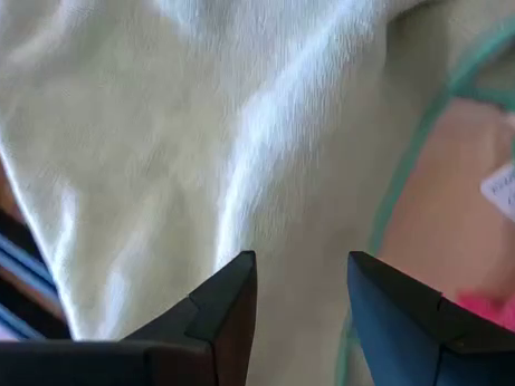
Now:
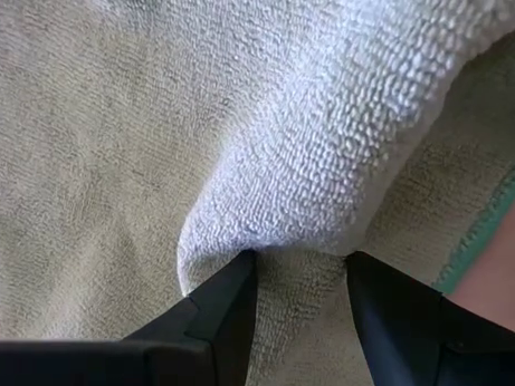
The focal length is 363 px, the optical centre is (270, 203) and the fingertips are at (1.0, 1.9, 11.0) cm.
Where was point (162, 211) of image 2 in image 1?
[206, 172]
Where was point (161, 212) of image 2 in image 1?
[205, 173]
